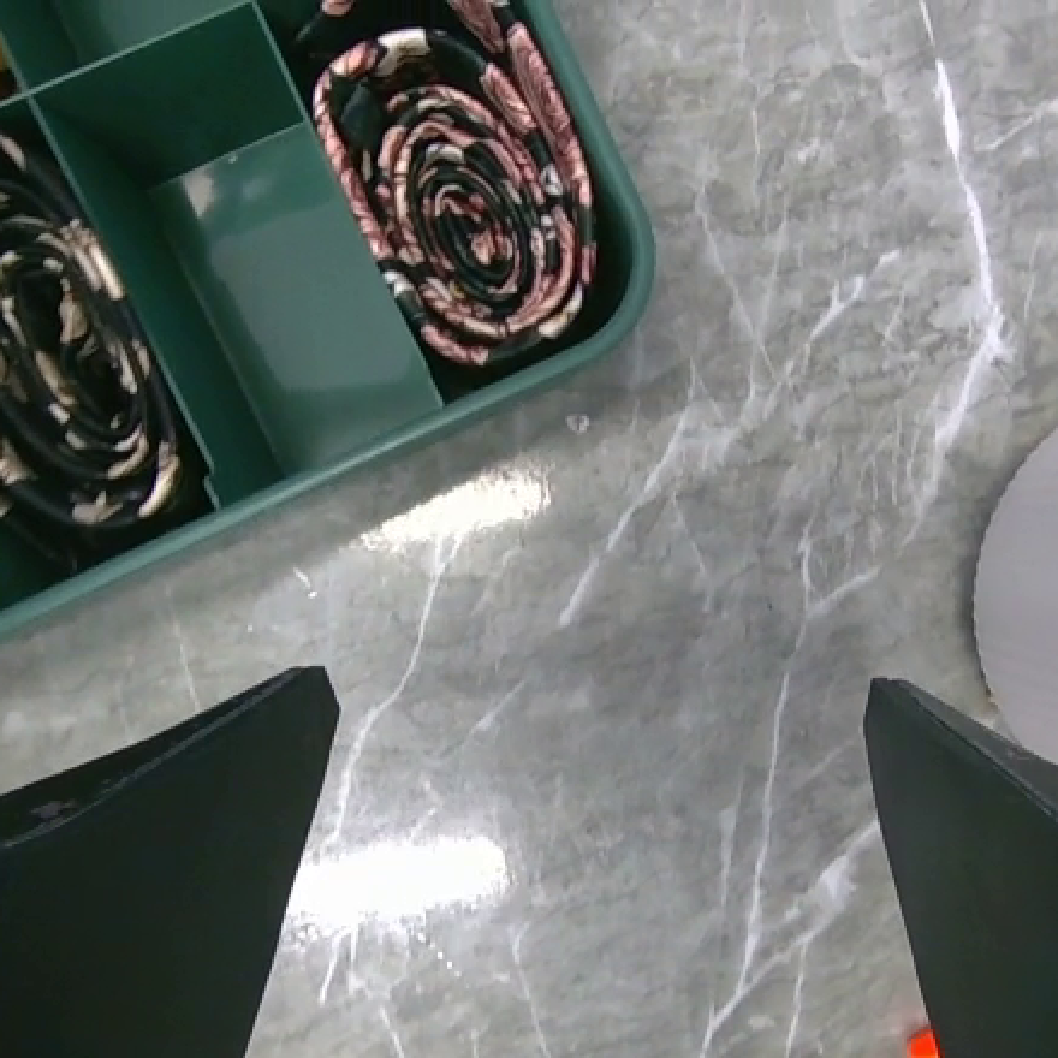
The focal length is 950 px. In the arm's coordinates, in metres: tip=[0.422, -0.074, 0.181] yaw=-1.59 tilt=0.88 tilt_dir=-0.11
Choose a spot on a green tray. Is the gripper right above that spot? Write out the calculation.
Green tray: at (164, 102)
Going straight down, the gripper lands at: (566, 635)
Error right in the picture ≈ -0.113 m
Error up in the picture ≈ 0.148 m
Picture right, in the arm's axes = (cos(yaw), sin(yaw)) = (cos(-1.59), sin(-1.59)) = (-0.019, -1.000)
Picture up, in the arm's axes = (-sin(yaw), cos(yaw)) = (1.000, -0.019)
Move = error right × picture right + error up × picture up = -0.113 × (-0.019, -1.000) + 0.148 × (1.000, -0.019) = (0.150, 0.110) m
Goal = tip + move = (0.422, -0.074) + (0.150, 0.110) = (0.572, 0.036) m
Distance to move = √(0.150² + 0.110²) = 0.186 m
Lined up (within 0.02 m)? 0.186 ≥ 0.02, so no
